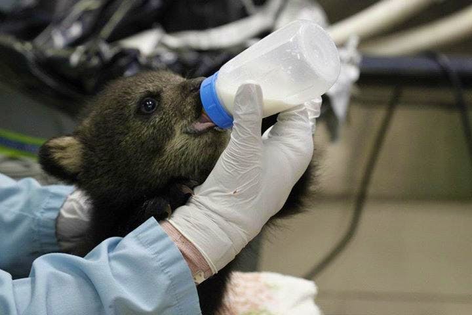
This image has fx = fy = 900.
Quick question, how long is the bottle neck at column 214, row 103?
A) 0.070 m
B) 0.103 m
C) 0.048 m
D) 0.032 m
=> C) 0.048 m
Is the latex glove at column 246, row 180 more than 0.1 m wide, edge to edge?
A) No
B) Yes
=> A) No
Estimate the baby bottle at column 276, row 71's real width, not how big it looks in the image.
A) 0.030 m
B) 0.138 m
C) 0.065 m
D) 0.295 m
=> C) 0.065 m
I want to know how far the bottle neck at column 214, row 103 is from the camera.
A) 0.414 m
B) 0.211 m
C) 0.108 m
D) 0.812 m
=> D) 0.812 m
How far is the baby bottle at column 276, row 71 to the bottle neck at column 214, row 103?
A) 0.259 m
B) 0.128 m
C) 0.524 m
D) 0.063 m
=> D) 0.063 m
